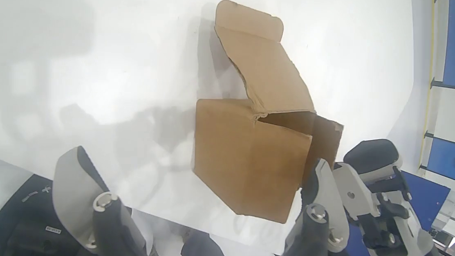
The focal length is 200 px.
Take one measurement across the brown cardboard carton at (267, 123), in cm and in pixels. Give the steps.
Actual size ≈ 15.9 cm
Endpoints: (249, 215), (283, 48)
Size in pixels = √((283 − 249)² + (215 − 48)²) = 170 px
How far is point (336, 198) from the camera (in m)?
0.095
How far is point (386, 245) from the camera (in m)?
0.158
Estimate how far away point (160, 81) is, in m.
0.170
